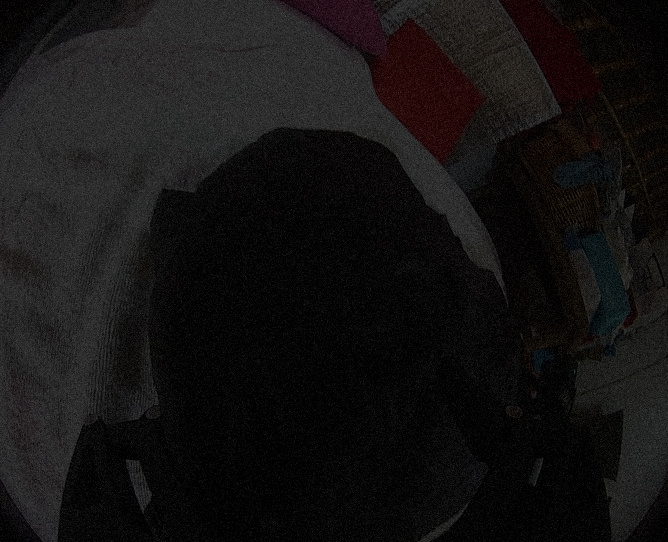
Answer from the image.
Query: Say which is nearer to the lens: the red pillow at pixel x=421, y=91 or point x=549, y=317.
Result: the red pillow at pixel x=421, y=91
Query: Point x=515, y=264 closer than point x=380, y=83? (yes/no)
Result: no
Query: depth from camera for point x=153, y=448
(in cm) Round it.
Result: around 5 centimeters
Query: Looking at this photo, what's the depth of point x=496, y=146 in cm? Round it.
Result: around 80 centimeters
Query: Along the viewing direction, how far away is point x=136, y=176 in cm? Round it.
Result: around 11 centimeters
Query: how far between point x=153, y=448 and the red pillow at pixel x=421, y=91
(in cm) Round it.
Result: around 82 centimeters
